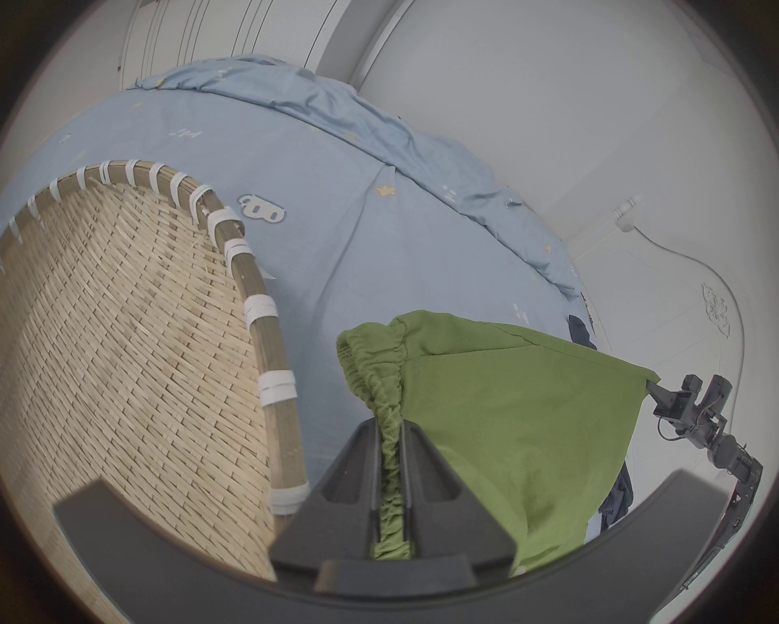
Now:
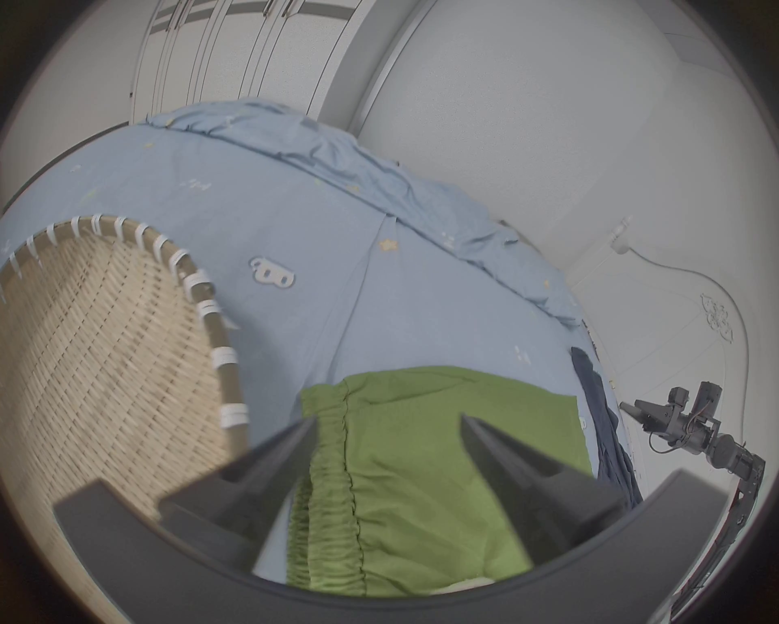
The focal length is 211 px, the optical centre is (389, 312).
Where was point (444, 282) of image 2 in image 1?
[444, 232]
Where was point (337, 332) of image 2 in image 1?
[329, 267]
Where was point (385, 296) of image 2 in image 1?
[382, 238]
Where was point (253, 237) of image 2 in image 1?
[243, 177]
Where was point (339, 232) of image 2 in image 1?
[335, 175]
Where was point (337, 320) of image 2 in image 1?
[329, 256]
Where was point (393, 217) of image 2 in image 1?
[392, 166]
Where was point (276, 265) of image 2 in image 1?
[266, 202]
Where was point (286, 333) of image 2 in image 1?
[274, 266]
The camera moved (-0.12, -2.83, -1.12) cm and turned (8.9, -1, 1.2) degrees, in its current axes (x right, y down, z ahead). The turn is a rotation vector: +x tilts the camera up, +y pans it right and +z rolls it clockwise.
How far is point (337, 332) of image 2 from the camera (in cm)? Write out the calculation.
Same point in image 1: (329, 267)
Lens distortion: small
With the camera's turn undone = (329, 267) rotated by (-8.9, 1, -1.2) degrees = (334, 302)
Disparity in y = 302 − 332 = -30 px
Pixels from centre = 302 − 312 = -10 px
Depth = (focal length × move down − pixels from centre × move ahead) / disparity = (211 × (-2.83) − (-10) × (-1.12)) / (-30) = (-597.13 − 11.2) / (-30) = -608.33 / (-30) = 20.3 cm
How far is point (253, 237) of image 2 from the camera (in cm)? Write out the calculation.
Same point in image 1: (243, 177)
Lens distortion: too large to triangulate
Depth by eye ≈ 21.2 cm
